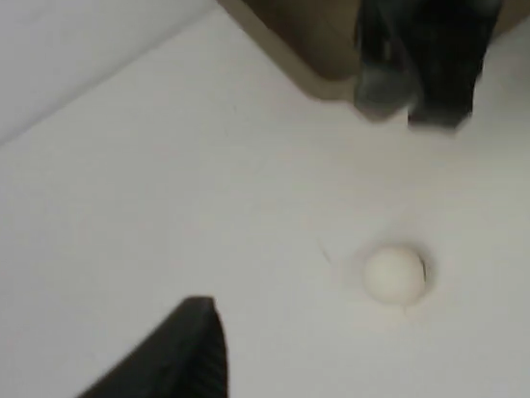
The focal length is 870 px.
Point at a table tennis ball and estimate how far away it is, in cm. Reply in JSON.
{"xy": [396, 279], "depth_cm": 54.6}
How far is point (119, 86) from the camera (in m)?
0.70
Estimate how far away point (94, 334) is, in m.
0.58
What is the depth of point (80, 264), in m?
0.62
